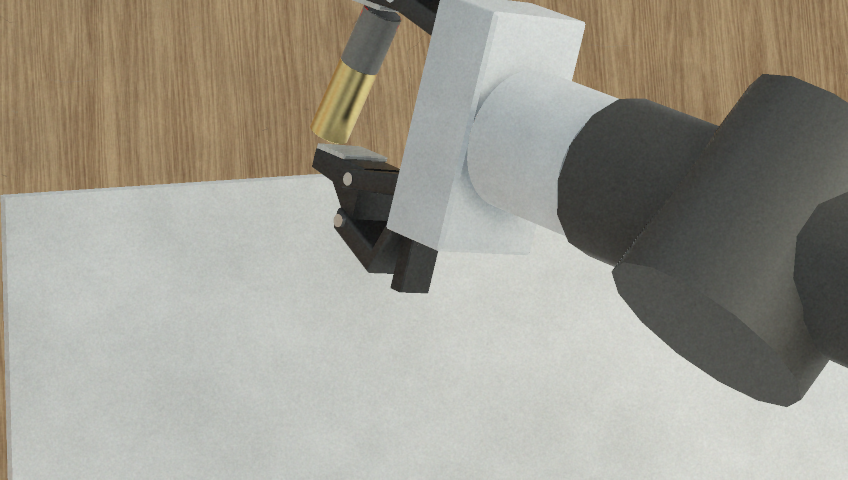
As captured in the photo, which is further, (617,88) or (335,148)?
(617,88)

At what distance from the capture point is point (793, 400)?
1.044 m

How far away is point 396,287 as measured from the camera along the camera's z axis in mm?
1166

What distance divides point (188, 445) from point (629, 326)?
167 mm

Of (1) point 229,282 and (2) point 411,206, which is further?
(1) point 229,282

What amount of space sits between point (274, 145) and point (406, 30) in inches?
4.50

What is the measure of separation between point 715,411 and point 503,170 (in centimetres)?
17.3

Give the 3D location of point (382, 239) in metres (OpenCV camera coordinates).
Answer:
(-0.014, 0.000, 1.163)

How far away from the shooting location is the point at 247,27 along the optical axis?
2.177 m

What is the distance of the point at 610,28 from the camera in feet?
7.129

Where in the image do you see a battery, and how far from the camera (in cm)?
(355, 74), 118.7 cm

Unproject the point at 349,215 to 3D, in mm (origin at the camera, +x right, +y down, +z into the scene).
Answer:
(-26, -9, 1179)

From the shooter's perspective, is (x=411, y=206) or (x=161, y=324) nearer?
(x=411, y=206)

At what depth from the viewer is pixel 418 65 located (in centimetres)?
216.6

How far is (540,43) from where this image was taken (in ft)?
3.716

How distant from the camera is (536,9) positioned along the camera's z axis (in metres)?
1.148

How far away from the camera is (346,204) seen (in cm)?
118.0

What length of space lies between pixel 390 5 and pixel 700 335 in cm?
18.6
